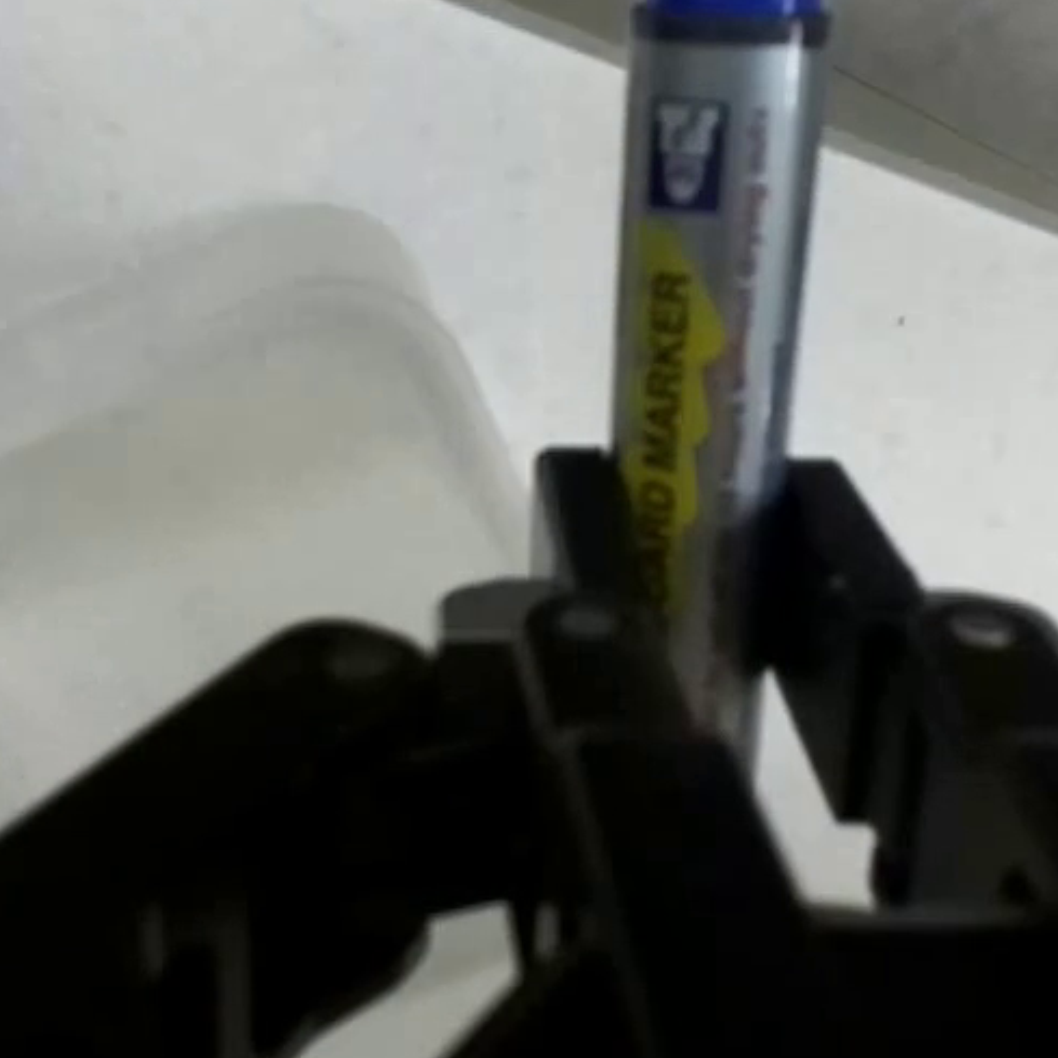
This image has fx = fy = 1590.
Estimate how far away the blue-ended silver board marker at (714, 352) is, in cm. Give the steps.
Physical size ~ 1.7 cm
Edge pixels: (617, 348), (792, 356)
Size in pixels = sqrt((792 - 617)**2 + (356 - 348)**2) = 175 px
Distance from the camera = focal length * physical size / size in pixels = 1590 * 1.7 / 175 = 15.4 cm
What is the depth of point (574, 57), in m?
0.263
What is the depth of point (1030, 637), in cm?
12.8
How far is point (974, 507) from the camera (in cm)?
29.7
